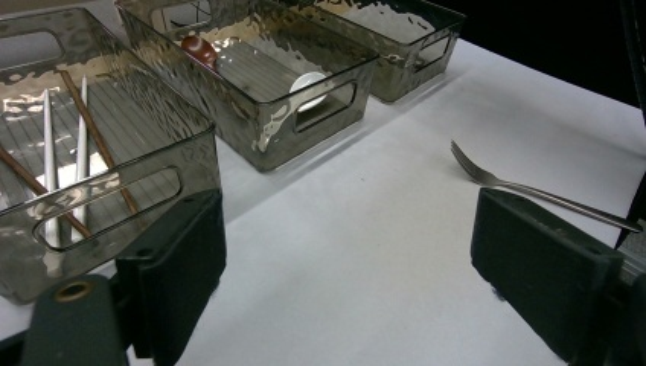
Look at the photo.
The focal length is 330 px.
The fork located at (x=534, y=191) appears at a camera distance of 327 mm.
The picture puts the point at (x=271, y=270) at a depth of 242 mm.
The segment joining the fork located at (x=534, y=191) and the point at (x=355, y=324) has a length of 232 mm.
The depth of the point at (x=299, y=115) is 357 mm.
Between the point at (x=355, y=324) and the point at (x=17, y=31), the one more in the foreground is the point at (x=355, y=324).
